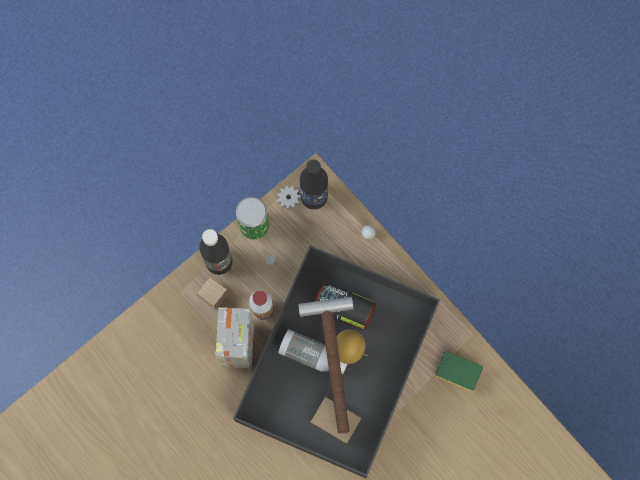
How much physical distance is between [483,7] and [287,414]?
1.734m

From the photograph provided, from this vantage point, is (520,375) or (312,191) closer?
(312,191)

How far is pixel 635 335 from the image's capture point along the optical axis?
3622 millimetres

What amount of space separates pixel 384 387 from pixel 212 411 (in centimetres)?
37.0

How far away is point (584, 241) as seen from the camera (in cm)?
368.8

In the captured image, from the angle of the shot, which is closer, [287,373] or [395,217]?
[287,373]

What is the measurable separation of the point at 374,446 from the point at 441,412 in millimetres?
160

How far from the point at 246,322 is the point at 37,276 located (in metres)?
1.330

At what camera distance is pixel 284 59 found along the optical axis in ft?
12.538

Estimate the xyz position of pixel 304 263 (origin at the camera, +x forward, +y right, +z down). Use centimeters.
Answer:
(266.2, -3.3, 5.0)

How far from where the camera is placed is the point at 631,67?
3.814 meters

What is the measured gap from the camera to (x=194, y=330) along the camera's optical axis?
2688 mm

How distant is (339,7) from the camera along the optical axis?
3.861 m

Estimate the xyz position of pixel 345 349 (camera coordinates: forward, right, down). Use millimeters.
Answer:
(2579, 53, 227)

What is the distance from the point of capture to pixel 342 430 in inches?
101.66

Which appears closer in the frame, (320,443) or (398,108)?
(320,443)

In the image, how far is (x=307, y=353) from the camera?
2617 millimetres
